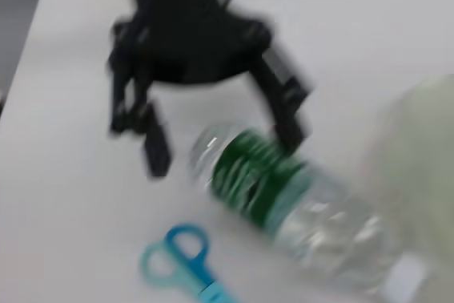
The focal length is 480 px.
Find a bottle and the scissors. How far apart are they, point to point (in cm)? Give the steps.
Bottle: at (327, 228), depth ≈ 31.0 cm
Scissors: at (191, 276), depth ≈ 33.8 cm
Gap across the image ≈ 9.5 cm
Depth gap = 33.8 − 31.0 = 2.8 cm
Total distance = √(gap across the image² + depth gap²) = √(9.5² + 2.8²) = 9.9 cm
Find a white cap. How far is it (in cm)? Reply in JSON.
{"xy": [404, 280], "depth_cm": 28.8}
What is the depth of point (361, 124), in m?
0.427
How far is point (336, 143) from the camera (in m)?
0.415
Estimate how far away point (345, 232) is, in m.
0.307
